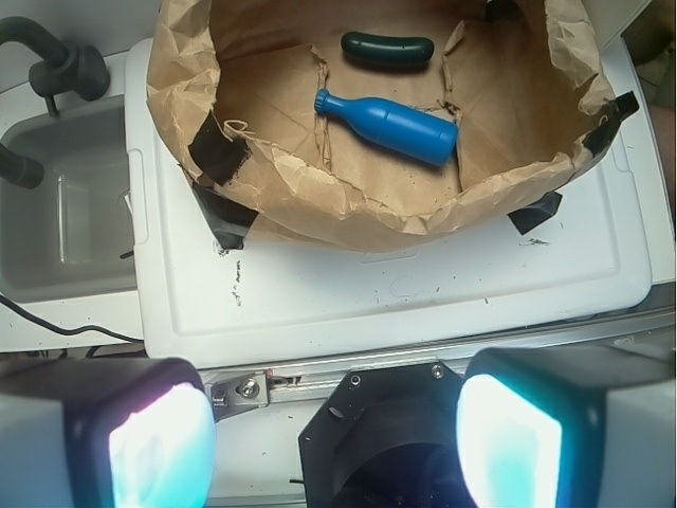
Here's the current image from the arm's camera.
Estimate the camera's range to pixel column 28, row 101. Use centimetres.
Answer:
The depth of pixel column 28, row 101 is 32.0 centimetres.
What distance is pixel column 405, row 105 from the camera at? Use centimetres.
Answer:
Pixel column 405, row 105 is at a depth of 27.4 centimetres.
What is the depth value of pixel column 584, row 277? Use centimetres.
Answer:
Pixel column 584, row 277 lies at roughly 25.1 centimetres from the camera.
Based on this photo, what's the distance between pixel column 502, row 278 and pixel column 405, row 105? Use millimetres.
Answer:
Taking depth into account, pixel column 502, row 278 and pixel column 405, row 105 are 154 millimetres apart.
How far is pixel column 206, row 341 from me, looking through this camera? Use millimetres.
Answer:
The estimated depth of pixel column 206, row 341 from the camera is 272 millimetres.
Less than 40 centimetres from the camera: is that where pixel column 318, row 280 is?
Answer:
yes
